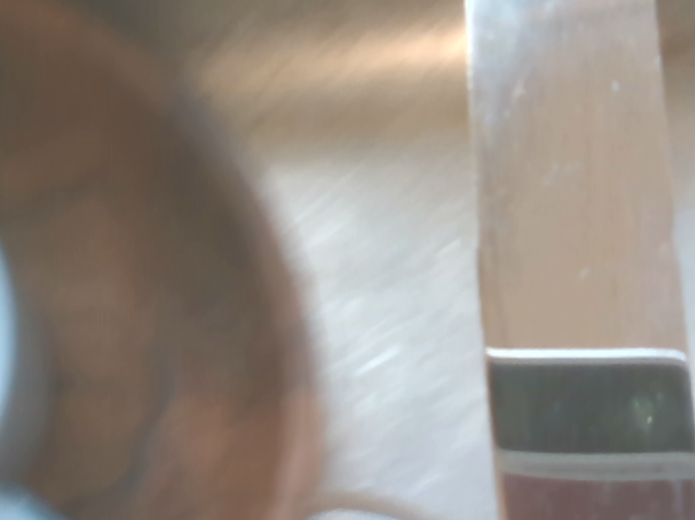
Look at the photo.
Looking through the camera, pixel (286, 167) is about 0.320 m away.
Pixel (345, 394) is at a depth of 0.308 m.
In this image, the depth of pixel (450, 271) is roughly 0.311 m.
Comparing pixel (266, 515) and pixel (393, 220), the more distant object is pixel (393, 220).
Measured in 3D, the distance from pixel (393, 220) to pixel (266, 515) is 0.096 m.
